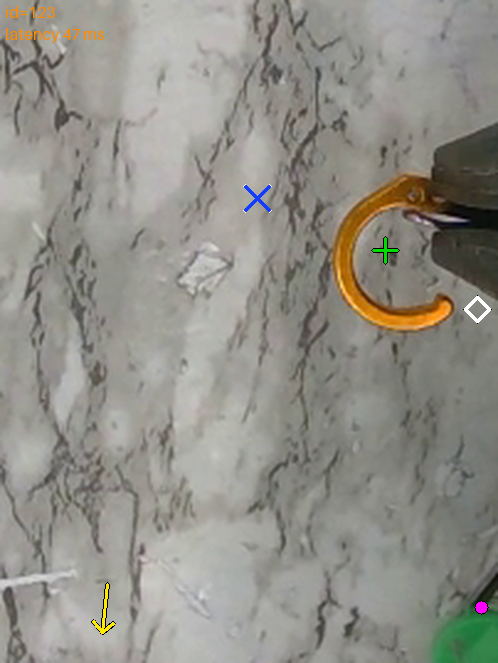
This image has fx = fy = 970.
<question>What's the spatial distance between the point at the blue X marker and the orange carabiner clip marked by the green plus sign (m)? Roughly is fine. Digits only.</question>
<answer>0.03</answer>
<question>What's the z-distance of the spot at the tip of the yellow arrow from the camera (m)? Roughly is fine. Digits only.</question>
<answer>0.23</answer>
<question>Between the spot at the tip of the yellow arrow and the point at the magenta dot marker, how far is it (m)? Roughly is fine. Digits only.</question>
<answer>0.08</answer>
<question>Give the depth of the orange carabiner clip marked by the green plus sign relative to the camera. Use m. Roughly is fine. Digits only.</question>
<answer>0.20</answer>
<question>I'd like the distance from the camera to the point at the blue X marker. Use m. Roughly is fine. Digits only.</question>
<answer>0.20</answer>
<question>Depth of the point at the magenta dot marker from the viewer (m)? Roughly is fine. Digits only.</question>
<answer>0.22</answer>
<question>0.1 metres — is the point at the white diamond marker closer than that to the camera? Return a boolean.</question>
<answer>false</answer>
